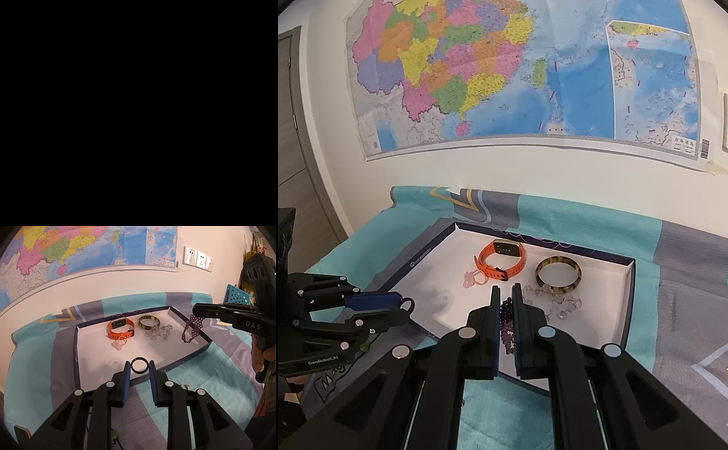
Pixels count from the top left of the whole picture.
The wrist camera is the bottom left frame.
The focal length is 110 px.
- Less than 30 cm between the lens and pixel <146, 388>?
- yes
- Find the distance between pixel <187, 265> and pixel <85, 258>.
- approx. 40.7 cm
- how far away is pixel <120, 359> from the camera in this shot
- approx. 20.8 cm
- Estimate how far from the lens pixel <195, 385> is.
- approx. 16.8 cm
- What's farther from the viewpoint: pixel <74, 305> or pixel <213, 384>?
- pixel <74, 305>
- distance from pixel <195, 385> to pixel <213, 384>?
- approx. 4.9 cm
